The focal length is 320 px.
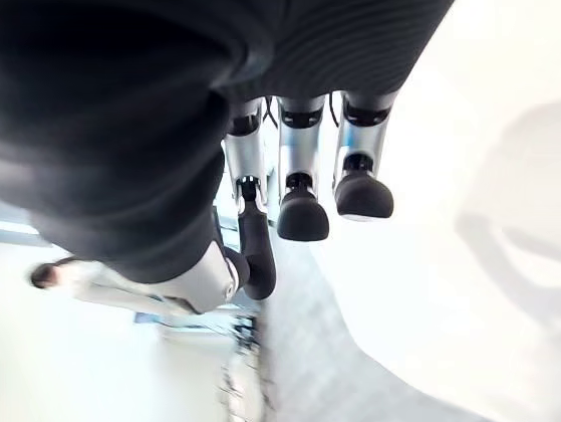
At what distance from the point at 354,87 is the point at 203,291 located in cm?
10.9

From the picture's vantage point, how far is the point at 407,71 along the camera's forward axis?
0.10m

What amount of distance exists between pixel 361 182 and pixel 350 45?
0.08 meters

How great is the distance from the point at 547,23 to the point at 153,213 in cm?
36.5

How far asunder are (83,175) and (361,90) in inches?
3.26

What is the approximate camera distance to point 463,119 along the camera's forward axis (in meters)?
0.36

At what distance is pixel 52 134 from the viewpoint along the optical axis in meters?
0.05

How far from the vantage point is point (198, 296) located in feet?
0.50

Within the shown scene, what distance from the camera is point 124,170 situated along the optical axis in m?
0.06

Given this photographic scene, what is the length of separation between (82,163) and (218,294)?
0.12 metres

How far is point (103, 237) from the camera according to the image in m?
0.08

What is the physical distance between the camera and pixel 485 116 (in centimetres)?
33.6

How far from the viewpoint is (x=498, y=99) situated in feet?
1.07

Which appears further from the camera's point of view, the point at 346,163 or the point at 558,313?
the point at 558,313

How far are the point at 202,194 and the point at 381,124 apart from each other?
0.284ft

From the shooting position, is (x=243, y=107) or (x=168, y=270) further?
(x=243, y=107)

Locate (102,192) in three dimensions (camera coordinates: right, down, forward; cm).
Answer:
(-3.8, -0.4, 6.6)

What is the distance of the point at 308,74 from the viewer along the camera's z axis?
0.09 meters

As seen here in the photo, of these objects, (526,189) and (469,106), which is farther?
(469,106)

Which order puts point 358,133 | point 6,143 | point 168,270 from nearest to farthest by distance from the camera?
point 6,143 < point 168,270 < point 358,133

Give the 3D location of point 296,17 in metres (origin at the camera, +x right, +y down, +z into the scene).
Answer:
(0.003, -0.039, 0.068)

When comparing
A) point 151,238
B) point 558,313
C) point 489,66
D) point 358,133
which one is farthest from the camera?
point 489,66

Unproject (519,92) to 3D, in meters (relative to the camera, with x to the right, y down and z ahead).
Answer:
(0.215, -0.106, 0.307)
